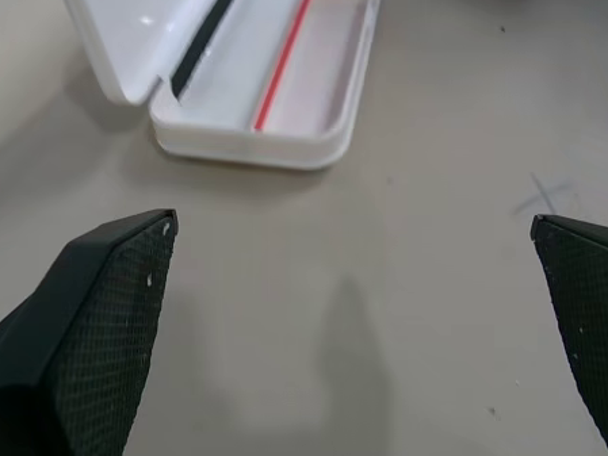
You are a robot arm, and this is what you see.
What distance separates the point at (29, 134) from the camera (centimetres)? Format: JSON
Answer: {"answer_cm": 26}
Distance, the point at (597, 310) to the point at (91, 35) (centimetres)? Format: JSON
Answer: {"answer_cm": 19}
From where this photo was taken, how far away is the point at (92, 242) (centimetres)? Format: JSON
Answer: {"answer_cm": 8}
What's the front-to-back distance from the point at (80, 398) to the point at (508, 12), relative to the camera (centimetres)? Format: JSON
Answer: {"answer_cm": 23}
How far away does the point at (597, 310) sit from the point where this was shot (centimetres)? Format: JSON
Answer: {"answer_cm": 8}
